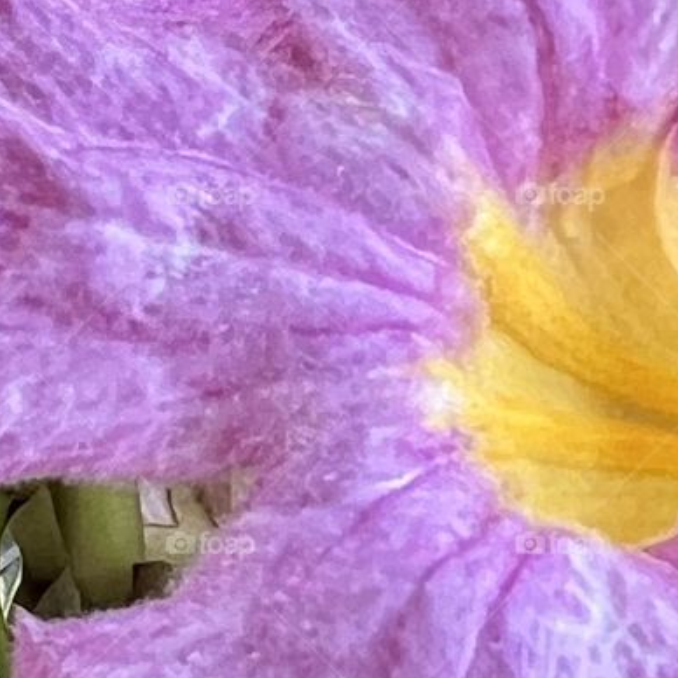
How far does the camera sit from the flower petal located at (x=70, y=222)? Write numbers in words.
Answer:
Five inches
